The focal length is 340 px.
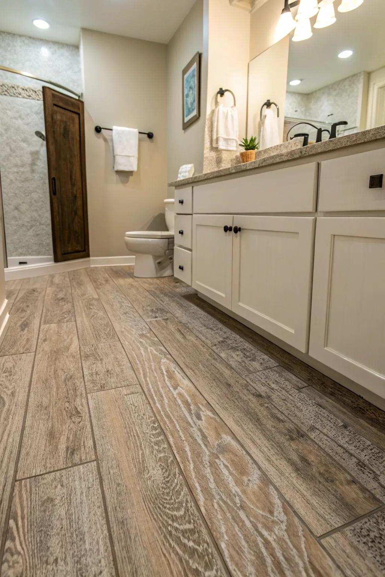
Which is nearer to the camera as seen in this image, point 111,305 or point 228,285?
point 228,285

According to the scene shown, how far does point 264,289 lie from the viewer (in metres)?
1.37

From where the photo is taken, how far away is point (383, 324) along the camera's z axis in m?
0.87

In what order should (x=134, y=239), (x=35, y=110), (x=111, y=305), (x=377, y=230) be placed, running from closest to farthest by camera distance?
(x=377, y=230) < (x=111, y=305) < (x=134, y=239) < (x=35, y=110)

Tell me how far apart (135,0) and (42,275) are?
2.45 m

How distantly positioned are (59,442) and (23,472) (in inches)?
4.4

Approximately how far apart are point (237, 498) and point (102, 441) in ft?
1.25

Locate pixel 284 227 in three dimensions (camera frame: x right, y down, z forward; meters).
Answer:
(0.33, -0.22, 1.20)

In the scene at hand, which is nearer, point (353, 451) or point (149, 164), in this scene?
point (353, 451)

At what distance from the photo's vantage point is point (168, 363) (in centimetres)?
133

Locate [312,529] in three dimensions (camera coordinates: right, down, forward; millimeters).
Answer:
(229, 460, 640)

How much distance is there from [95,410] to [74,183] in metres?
2.88

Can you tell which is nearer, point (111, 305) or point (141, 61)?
point (111, 305)

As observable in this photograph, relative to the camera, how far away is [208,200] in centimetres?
185

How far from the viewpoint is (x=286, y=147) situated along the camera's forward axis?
1.92 metres

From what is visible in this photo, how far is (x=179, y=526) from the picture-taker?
644 millimetres

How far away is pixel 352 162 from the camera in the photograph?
3.00ft

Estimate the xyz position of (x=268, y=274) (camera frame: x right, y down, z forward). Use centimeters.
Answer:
(30, -5, 133)

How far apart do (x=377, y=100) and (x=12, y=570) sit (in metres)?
1.78

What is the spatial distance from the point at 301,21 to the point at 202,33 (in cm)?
106

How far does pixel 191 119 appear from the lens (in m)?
2.87

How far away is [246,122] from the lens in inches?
98.3

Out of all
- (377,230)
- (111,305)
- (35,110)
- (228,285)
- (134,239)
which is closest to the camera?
(377,230)
